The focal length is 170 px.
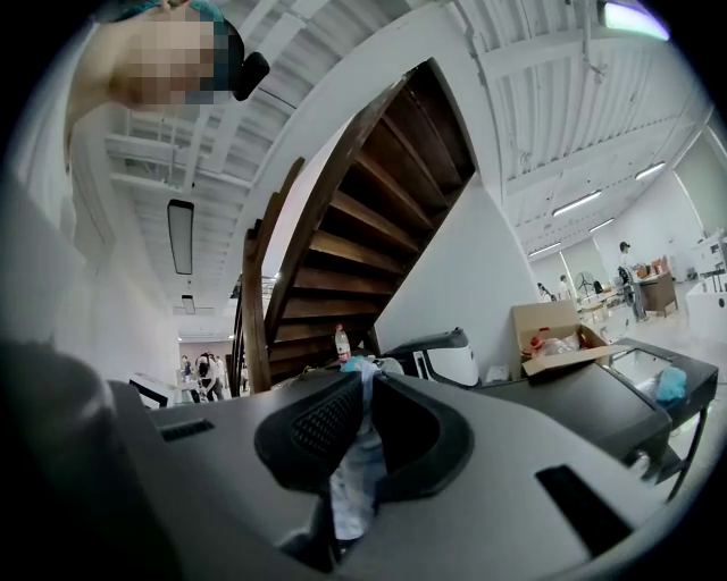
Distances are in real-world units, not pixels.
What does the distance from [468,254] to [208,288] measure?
13.725ft

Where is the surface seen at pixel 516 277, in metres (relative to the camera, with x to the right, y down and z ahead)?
(1.301, -0.100, 1.240)

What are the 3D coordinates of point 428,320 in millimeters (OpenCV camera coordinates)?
(614, 324, 1679)

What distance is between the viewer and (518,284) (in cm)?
122.7

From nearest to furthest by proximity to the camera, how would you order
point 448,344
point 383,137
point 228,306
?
point 383,137
point 448,344
point 228,306

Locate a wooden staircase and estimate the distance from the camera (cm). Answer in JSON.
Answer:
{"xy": [364, 217], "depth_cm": 105.0}

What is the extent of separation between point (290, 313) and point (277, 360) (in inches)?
22.16

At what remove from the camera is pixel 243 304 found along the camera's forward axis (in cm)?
116.9

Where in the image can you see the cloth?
[354,460]

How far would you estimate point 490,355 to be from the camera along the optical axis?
130.2 centimetres

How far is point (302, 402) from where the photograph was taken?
0.206 feet

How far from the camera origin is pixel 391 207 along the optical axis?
1.186 m

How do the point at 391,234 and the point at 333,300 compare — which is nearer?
the point at 391,234

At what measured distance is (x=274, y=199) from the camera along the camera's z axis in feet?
3.700

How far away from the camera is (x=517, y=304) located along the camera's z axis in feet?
4.004

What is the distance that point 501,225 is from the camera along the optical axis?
1.315m

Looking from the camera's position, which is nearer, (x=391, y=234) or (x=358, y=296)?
(x=391, y=234)

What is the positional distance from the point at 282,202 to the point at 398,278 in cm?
132.2

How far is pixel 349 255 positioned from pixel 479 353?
4.681 feet
